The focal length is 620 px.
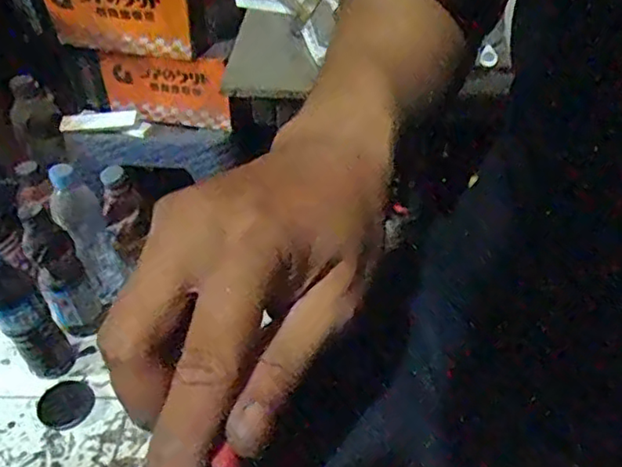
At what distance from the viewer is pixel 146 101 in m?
0.853

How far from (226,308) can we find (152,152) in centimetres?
71.1

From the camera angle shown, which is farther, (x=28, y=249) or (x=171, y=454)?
(x=28, y=249)

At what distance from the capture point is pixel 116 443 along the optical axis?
791 mm

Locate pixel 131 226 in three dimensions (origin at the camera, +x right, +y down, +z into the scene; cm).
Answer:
(-24.9, -1.0, 86.4)

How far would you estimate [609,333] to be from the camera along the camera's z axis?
34.5 centimetres

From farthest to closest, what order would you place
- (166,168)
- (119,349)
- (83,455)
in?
(166,168) → (83,455) → (119,349)

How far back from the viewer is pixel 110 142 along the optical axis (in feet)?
2.814

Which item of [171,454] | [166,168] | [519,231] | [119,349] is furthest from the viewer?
[166,168]

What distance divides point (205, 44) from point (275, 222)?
2.111 feet

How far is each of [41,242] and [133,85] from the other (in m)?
0.241

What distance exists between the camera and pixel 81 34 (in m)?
0.795

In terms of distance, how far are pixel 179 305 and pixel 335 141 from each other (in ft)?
0.323

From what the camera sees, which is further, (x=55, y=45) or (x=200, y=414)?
(x=55, y=45)

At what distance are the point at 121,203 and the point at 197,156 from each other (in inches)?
4.94

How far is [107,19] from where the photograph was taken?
776mm

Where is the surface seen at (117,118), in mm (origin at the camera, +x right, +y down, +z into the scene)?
(-266, -158, 856)

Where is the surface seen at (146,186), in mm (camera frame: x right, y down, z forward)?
(-228, -66, 863)

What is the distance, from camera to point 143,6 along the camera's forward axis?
744 millimetres

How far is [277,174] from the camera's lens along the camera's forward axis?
0.766 feet

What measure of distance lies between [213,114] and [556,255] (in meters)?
0.585

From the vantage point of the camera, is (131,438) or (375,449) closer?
(375,449)

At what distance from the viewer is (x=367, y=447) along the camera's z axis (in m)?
0.277
